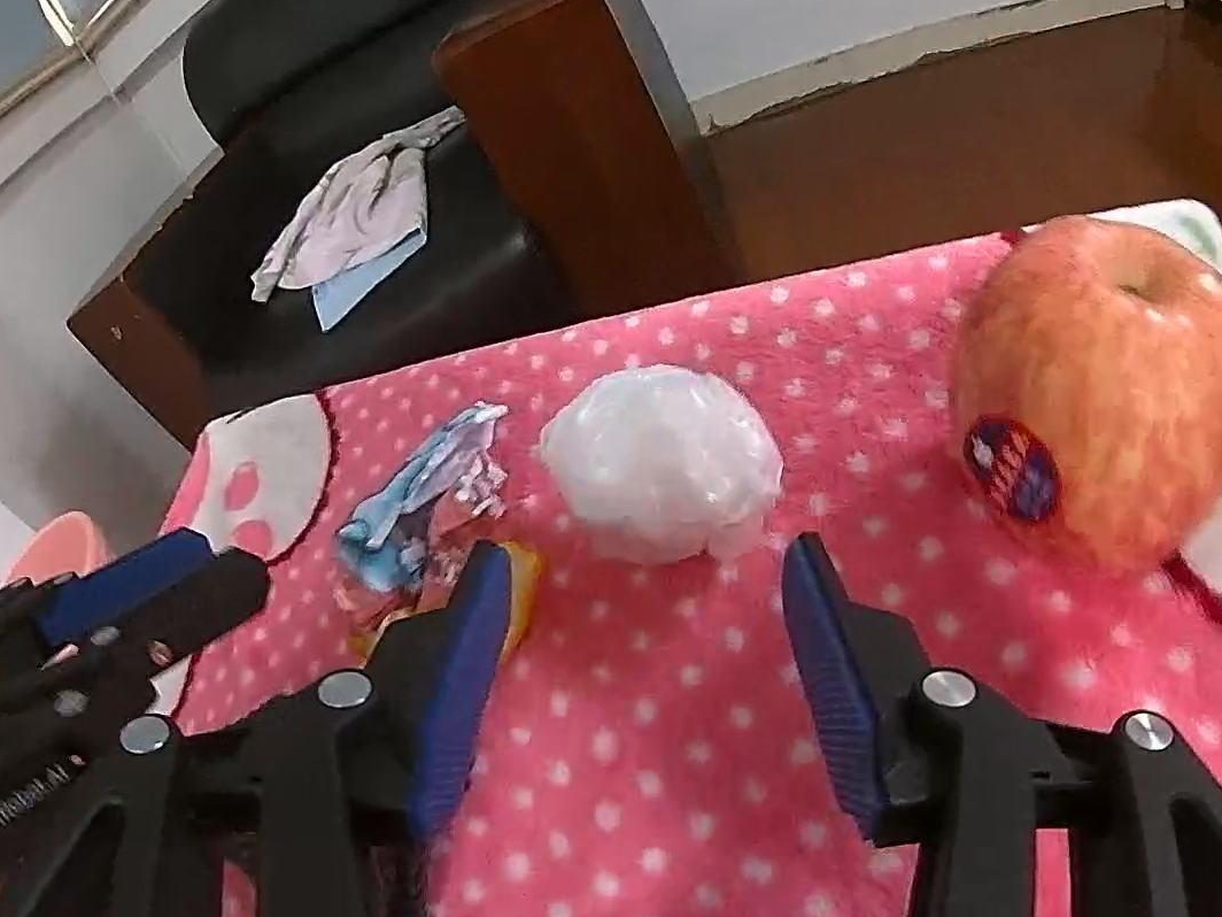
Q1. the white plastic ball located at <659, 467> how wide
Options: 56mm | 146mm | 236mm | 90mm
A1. 56mm

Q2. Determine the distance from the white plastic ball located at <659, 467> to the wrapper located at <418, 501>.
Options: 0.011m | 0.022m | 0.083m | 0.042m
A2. 0.083m

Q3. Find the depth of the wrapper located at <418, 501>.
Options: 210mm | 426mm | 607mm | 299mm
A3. 210mm

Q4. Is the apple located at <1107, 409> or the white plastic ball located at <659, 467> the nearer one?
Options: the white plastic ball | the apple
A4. the apple

